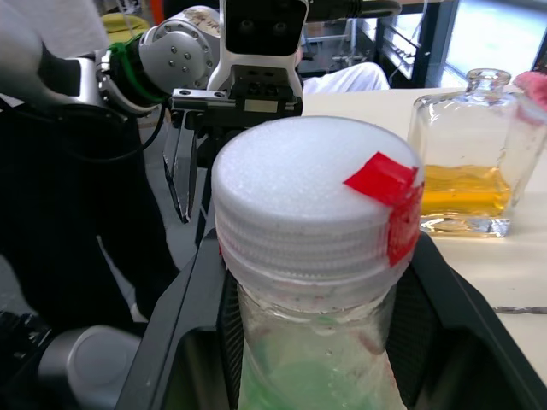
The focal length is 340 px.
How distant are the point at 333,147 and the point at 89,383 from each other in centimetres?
39.2

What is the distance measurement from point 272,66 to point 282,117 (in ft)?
0.099

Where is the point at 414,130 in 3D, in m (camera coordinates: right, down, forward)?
(0.120, -0.062, 0.287)

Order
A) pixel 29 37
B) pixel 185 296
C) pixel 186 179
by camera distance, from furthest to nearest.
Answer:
pixel 29 37 > pixel 186 179 > pixel 185 296

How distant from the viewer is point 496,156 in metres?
0.258

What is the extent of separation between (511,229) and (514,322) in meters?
0.111

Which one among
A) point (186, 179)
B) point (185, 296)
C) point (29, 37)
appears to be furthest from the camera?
point (29, 37)

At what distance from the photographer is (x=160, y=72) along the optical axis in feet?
0.876

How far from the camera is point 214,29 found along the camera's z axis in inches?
9.95

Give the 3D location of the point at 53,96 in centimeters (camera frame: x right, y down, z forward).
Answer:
(-18.1, -8.6, 27.2)

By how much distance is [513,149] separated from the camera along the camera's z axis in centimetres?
25.3

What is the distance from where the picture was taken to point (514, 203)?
28.2 centimetres

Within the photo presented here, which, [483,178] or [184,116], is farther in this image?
[483,178]

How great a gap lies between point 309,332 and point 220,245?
2.5 cm

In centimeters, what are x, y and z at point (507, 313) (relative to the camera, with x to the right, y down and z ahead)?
(16.6, 7.9, 23.7)

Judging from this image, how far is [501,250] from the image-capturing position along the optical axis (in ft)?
0.945

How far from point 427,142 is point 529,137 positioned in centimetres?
7.0

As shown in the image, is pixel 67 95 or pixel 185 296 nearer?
pixel 185 296

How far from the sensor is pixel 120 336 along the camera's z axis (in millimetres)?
393

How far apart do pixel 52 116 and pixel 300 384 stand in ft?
1.012

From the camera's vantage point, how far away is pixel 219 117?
17.2cm

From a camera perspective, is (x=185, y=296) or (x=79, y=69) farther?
(x=79, y=69)

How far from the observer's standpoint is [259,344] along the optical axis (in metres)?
0.073
